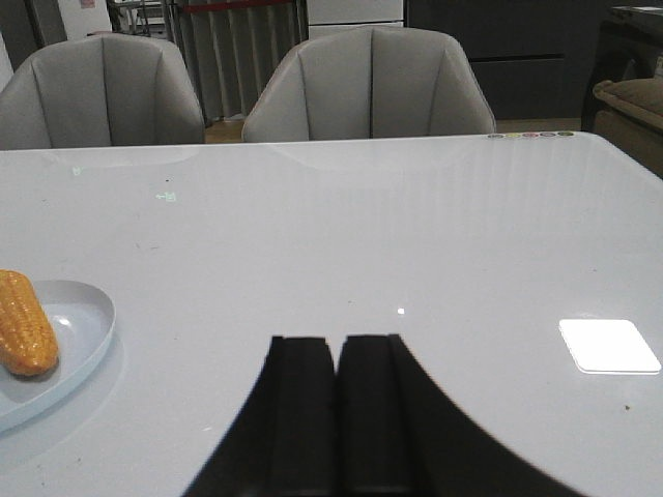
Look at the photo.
**Please tell me the depth of pixel (254, 195) as seen from the camera. I need it in centimetres. Just the number.**
68.4

**Looking at this photo, would you say pixel (350, 435) is nearer to the camera than pixel (249, 201)?**
yes

**Estimate how far from the lens pixel (335, 346) is. I need it in centimetres. Just the number.**
39.5

**How far does the camera sit from pixel (323, 222) (centimetres)? Just the number.**
60.0

**Quick one: depth of pixel (132, 465) (centimetres)? Just the number.**
30.6

**What is the depth value of pixel (125, 156) (centimetres)? Just the number.**
86.4

**Any idea how far pixel (323, 222) is from pixel (350, 435) (centimetres)? Just the number.**
51.6

**how far between pixel (125, 156) and pixel (132, 465)
I need it in centimetres. Just the number.**
65.9

